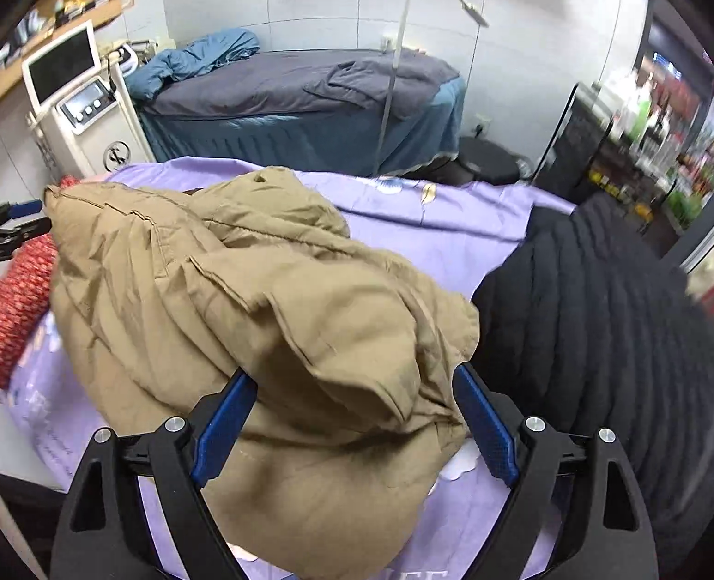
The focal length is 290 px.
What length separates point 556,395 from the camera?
14.1cm

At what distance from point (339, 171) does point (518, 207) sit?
25.98 inches

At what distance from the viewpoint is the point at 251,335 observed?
11.1cm

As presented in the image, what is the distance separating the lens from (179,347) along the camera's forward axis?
0.138 m

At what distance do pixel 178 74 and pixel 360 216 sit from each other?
144.6 centimetres

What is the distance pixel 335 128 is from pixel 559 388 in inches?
33.31

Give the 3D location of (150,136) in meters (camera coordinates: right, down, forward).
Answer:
(-1.097, -0.812, 1.039)

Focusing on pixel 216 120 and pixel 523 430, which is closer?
pixel 523 430

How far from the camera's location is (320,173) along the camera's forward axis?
0.477 m

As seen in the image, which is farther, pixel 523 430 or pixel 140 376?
pixel 140 376

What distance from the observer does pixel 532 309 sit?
0.163m

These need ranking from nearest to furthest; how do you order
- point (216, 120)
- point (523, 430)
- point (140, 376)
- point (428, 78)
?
1. point (523, 430)
2. point (140, 376)
3. point (428, 78)
4. point (216, 120)

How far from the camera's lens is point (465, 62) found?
0.895 m

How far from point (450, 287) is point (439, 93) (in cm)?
64.7

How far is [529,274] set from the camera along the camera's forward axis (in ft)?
0.578

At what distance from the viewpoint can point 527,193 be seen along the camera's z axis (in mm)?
424

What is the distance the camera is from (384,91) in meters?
0.616

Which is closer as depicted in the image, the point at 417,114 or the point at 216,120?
the point at 417,114

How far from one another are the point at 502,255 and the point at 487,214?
9.3cm

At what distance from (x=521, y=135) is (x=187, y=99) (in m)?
1.526

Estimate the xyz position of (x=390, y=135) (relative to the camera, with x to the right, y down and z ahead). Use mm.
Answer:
(101, -454, 742)

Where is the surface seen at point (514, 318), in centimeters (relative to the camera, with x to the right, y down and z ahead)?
(10.6, 2.0, 17.0)

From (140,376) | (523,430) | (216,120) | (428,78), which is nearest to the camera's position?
(523,430)
